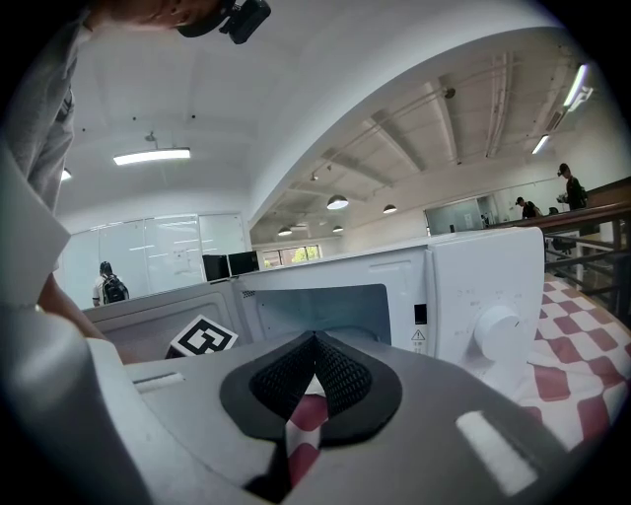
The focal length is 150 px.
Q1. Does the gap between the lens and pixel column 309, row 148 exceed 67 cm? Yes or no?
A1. yes

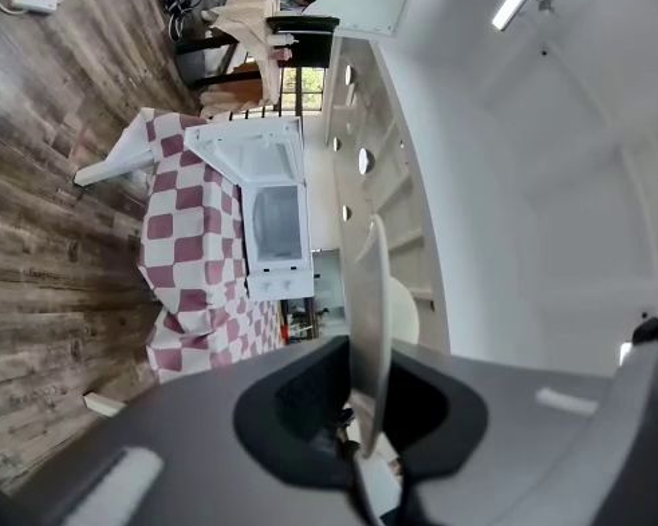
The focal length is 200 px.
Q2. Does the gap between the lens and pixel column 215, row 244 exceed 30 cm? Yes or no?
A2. yes

